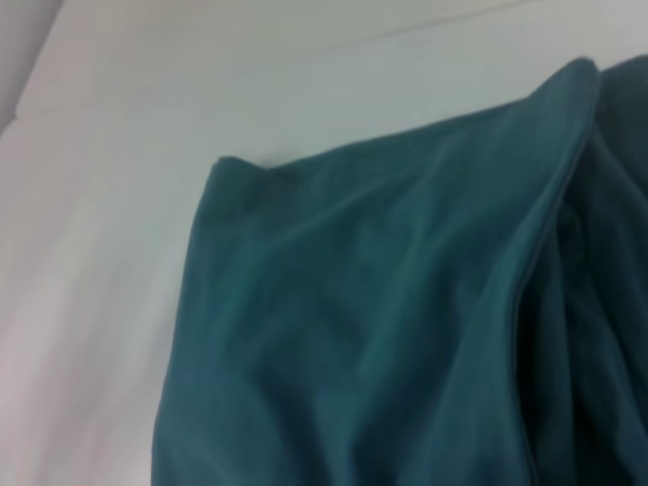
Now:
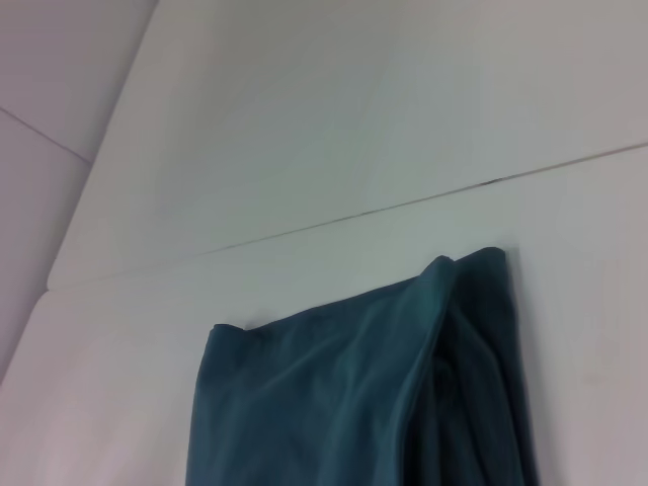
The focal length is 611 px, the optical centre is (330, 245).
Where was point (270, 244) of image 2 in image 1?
[300, 62]
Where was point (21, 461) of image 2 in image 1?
out of view
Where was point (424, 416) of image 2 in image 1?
[546, 279]
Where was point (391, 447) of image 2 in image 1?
[493, 317]
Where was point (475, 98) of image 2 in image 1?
out of view
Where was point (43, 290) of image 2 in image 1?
[9, 117]
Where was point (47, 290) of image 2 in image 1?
[14, 117]
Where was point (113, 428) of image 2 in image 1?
[87, 276]
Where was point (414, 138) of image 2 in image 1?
out of view
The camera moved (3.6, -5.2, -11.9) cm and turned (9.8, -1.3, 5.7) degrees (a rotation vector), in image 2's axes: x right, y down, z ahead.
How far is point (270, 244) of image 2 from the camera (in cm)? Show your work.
In image 1: (300, 62)
Lens distortion: small
With the camera's turn undone = (300, 62) rotated by (-9.8, 1.3, -5.7) degrees = (302, 174)
Shift in y = 174 - 244 = -70 px
Pixels from centre = 174 - 245 = -71 px
Depth = (focal length * move down - pixels from centre * move ahead) / shift = (611 * (-5.2) - (-71) * (-11.9)) / (-70) = (-3177.2 - 844.9) / (-70) = -4022.1 / (-70) = 57.5 cm
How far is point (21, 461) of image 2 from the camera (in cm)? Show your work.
In image 1: out of view, so can't triangulate
Depth by eye ~ 70.0 cm
